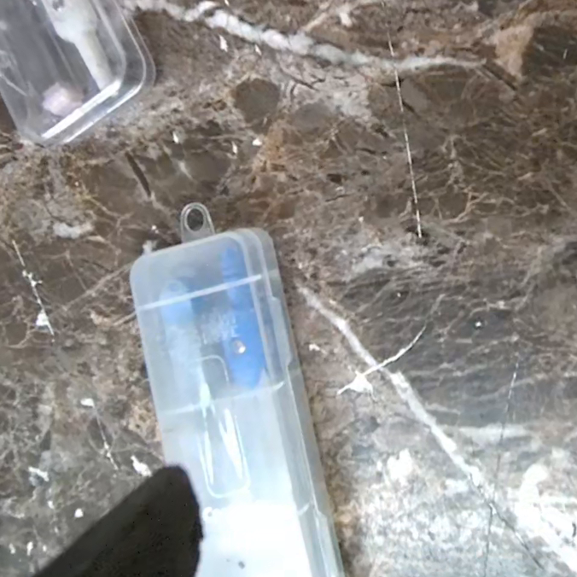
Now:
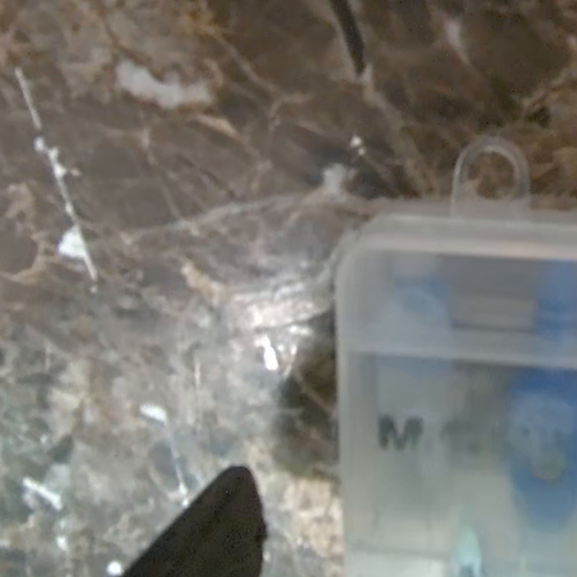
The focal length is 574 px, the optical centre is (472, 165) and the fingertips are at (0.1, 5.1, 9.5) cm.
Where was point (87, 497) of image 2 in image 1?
[60, 468]
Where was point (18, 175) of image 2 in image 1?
[16, 291]
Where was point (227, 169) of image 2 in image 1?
[103, 258]
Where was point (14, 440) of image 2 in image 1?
[23, 443]
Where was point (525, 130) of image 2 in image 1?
[220, 199]
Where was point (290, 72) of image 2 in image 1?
[122, 205]
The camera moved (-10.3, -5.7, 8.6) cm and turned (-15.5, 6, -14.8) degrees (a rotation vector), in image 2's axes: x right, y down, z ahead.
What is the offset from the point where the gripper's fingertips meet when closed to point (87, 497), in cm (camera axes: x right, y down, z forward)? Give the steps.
Same point in image 1: (60, 468)
Lens distortion: small
Without the rotation = (60, 468) rotated by (15.5, -6, 14.8) degrees = (-47, 190)
Shift in y = 190 − 497 = -307 px
Pixels from centre = 190 − 165 = 25 px
Depth = (focal length × move down − pixels from centre × move ahead) / shift = (574 × (-5.7) − 25 × 8.6) / (-307) = (-3271.8 − 215) / (-307) = -3486.8 / (-307) = 11.4 cm
Right of the camera ≈ -7.7 cm
Down from the camera ≈ 6.2 cm
From the fingertips = (right, down, depth) − fingertips = (-7.7, 6.2, 11.4) − (0.1, 5.1, 9.5) = (-7.8, 1.1, 1.9) cm
Would closing now pinch that exact spot? no
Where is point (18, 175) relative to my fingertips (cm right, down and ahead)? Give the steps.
Same point in image 1: (16, 291)
Lens distortion: small, but non-square pixels can throw off triangulation
Depth ≈ 9.7 cm
Right of the camera = (x − centre x) × depth / focal length = (18 − 472) × 9.7 / 574 = -7.7 cm
Down from the camera = (y − centre y) × depth / focal length = (175 − 165) × 9.7 / 574 = 0.2 cm
From the fingertips = (right, down, depth) − fingertips = (-7.7, 0.2, 9.7) − (0.1, 5.1, 9.5) = (-7.8, -4.9, 0.2) cm
Would closing now pinch that exact spot? no
